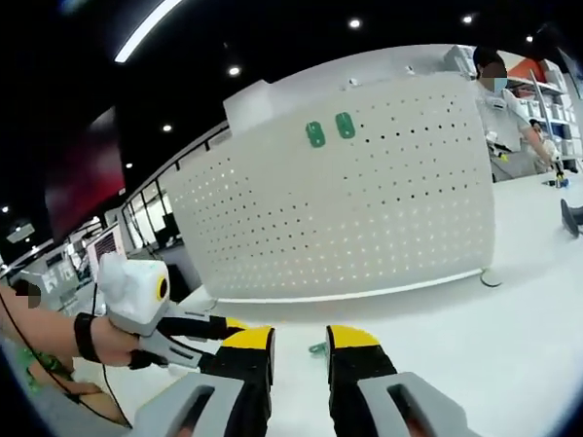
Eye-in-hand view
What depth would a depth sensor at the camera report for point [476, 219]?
around 25.3 centimetres

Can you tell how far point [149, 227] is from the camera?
around 468.7 centimetres

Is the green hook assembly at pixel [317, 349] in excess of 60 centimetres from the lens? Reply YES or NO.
NO

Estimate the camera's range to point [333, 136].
around 31.2 centimetres

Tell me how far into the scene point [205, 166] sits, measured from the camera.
around 41.8 centimetres

